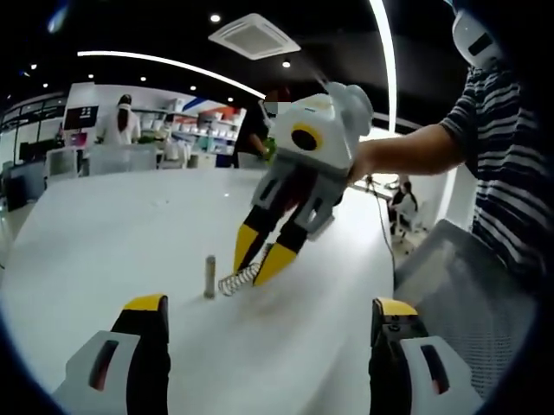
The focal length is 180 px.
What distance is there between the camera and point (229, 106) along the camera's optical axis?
4703mm

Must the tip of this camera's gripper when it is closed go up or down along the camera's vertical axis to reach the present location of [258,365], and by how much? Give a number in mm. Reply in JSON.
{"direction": "down", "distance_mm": 84}

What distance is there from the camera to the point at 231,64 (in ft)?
9.67

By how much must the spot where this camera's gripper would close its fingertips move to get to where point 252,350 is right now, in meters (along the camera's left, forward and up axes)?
(0.025, 0.028, -0.077)

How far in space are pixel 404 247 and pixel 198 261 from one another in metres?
3.17

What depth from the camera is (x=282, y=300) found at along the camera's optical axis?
224 millimetres

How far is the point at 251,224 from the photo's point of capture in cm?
17.5

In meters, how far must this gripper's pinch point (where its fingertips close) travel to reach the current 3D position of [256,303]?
0.11

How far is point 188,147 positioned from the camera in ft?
8.49

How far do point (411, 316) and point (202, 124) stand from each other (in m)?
4.39

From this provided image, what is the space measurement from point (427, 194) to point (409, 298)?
4.64 meters

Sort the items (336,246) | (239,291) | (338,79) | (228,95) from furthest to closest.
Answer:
(228,95), (338,79), (336,246), (239,291)

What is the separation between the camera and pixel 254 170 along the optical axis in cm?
147.1

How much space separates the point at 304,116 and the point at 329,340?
229 millimetres

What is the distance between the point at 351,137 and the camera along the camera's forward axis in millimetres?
133

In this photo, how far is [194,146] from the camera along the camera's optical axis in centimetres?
392.7

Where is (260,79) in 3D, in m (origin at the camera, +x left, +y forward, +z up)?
(0.357, 3.653, 3.352)

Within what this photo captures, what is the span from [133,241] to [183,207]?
21.4 cm

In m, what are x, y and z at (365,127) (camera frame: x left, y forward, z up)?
(-0.077, 0.128, 0.073)

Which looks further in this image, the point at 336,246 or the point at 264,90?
the point at 264,90

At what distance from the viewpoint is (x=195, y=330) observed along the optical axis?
0.15m

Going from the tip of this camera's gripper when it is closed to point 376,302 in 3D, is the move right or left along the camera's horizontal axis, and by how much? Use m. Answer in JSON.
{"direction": "right", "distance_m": 0.065}

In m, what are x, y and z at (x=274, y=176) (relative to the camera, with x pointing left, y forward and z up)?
(0.000, 0.186, 0.039)

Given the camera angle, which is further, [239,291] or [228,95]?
[228,95]

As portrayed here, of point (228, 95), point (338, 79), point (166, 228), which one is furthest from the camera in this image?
point (228, 95)

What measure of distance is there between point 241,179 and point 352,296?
89.4cm

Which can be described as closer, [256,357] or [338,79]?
[256,357]
